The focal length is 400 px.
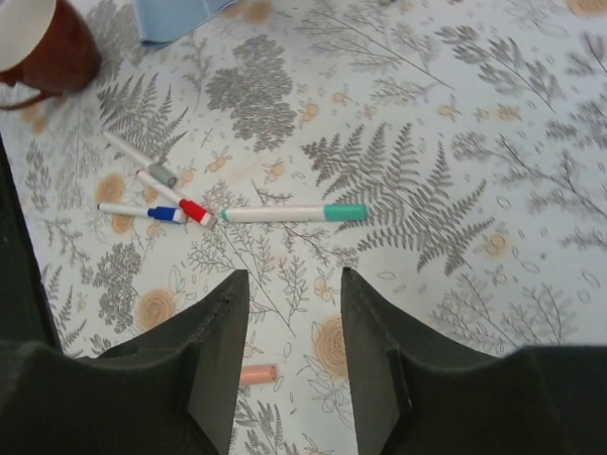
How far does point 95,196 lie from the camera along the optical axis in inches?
16.24

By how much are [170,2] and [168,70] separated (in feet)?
0.302

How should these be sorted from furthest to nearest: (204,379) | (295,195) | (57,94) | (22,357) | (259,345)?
(57,94)
(295,195)
(259,345)
(204,379)
(22,357)

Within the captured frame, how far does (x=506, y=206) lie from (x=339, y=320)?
0.449 feet

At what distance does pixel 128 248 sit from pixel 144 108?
155 millimetres

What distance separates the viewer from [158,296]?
1.141 ft

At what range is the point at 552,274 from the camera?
24.3 cm

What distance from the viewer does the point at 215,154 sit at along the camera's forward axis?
1.207ft

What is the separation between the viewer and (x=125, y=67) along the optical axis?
45.4cm

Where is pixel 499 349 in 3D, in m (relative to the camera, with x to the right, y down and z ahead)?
(0.120, 0.075, 0.243)

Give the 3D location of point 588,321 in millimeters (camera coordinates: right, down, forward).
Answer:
(166, 55, 230)

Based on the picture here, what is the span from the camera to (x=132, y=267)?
0.368m

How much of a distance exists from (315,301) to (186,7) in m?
0.363

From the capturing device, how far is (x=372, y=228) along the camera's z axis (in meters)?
0.293

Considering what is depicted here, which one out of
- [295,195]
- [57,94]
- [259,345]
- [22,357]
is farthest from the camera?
[57,94]

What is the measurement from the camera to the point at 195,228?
35.3 cm

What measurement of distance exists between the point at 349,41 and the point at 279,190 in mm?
146

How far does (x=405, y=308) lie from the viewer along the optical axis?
0.270m

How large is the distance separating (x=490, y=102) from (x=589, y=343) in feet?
0.560

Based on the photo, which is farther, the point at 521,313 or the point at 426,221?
the point at 426,221

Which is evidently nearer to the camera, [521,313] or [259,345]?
[521,313]

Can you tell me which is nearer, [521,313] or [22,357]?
[22,357]

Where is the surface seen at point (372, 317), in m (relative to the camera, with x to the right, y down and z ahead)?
(0.017, 0.022, 0.097)
